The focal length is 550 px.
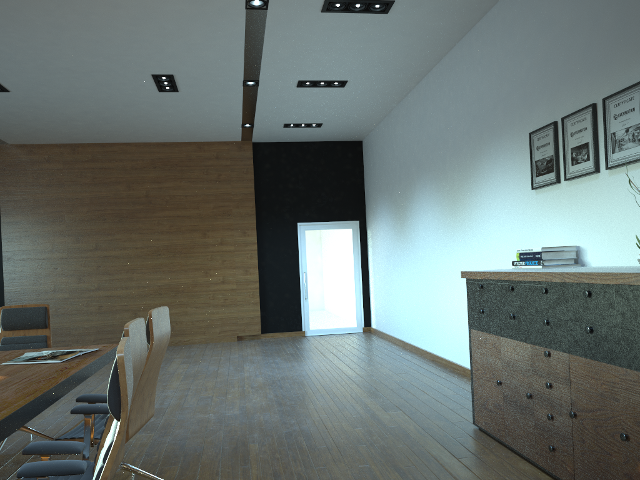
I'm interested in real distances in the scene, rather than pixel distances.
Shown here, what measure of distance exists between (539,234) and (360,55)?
306cm

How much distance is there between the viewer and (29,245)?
9.74m

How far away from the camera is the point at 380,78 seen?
23.5 feet

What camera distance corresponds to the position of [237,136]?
993cm

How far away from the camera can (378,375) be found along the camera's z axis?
6.56 meters

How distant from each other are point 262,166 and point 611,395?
27.9ft

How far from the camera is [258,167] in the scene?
10.4m

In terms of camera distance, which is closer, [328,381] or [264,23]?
[264,23]

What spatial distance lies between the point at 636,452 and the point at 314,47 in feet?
16.4

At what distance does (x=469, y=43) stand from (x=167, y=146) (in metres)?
6.10

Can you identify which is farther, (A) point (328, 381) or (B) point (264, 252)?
(B) point (264, 252)

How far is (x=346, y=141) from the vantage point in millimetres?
10700

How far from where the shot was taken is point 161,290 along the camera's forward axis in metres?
10.1

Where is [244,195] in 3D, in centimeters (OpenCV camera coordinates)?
(-141, -130, 1030)

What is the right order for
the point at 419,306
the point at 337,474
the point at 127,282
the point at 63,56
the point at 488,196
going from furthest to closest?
the point at 127,282, the point at 419,306, the point at 63,56, the point at 488,196, the point at 337,474

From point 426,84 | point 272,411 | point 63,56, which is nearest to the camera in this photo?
point 272,411

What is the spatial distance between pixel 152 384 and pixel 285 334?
7.02 meters

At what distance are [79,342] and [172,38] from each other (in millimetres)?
6238

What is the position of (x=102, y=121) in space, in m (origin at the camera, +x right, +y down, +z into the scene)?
(-3.36, -2.22, 8.55)

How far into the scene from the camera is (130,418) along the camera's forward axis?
312cm

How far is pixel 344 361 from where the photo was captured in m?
7.60

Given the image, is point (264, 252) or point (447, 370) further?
point (264, 252)

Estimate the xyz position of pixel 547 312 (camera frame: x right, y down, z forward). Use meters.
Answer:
(1.34, 0.28, 3.25)
